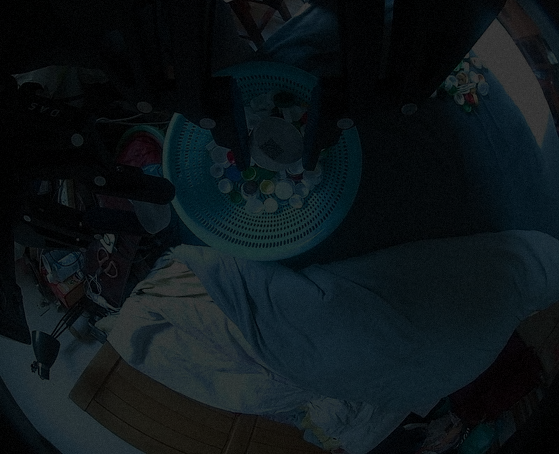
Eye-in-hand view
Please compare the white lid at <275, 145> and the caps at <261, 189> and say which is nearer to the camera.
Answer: The white lid.
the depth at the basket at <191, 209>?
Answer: 15.6 in.
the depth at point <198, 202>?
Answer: 16.5 in.
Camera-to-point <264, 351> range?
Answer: 18.1 in.
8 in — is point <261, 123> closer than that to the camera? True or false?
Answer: True.
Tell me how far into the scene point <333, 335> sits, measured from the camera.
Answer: 17.6 in.
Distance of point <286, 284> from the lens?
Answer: 17.5 in.
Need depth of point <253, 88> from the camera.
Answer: 13.8 in.
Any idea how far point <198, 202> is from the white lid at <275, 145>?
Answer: 13.8 in.
